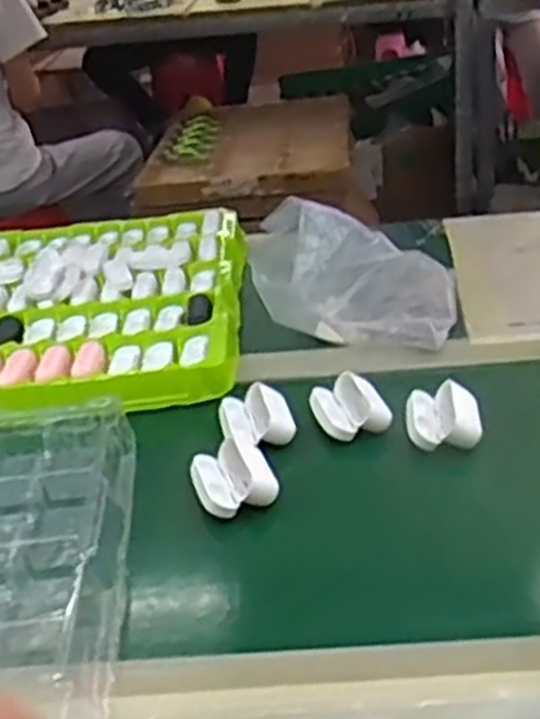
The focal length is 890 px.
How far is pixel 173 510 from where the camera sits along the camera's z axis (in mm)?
759

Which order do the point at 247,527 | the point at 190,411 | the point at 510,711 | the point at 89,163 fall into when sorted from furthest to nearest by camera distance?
the point at 89,163 → the point at 190,411 → the point at 247,527 → the point at 510,711

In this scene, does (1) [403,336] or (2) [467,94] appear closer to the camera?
(1) [403,336]

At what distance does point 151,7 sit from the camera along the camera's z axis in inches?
97.95

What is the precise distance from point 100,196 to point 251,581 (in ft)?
6.442

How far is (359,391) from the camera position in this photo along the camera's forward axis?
0.705 m

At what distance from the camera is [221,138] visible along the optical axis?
2.244 m

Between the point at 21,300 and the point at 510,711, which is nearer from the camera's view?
the point at 510,711

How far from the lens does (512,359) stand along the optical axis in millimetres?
748

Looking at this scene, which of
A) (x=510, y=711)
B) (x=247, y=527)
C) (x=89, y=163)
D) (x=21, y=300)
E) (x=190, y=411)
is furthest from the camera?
(x=89, y=163)

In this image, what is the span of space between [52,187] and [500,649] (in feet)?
6.517

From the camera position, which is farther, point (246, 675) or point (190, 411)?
point (190, 411)

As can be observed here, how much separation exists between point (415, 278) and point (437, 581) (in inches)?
13.16

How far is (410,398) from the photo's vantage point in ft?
2.310

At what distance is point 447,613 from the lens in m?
0.567

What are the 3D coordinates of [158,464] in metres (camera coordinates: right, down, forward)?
(-0.094, 0.089, 0.762)

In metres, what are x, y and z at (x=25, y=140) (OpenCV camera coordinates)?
(-0.579, -0.521, 2.143)

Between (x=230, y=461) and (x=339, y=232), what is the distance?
0.249 meters

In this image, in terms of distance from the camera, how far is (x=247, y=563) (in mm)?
626

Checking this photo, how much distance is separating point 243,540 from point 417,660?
0.175m

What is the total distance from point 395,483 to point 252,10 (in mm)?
2060

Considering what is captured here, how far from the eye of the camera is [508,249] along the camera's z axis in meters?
0.927

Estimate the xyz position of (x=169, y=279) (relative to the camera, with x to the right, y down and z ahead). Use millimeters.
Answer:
(-103, -83, 927)
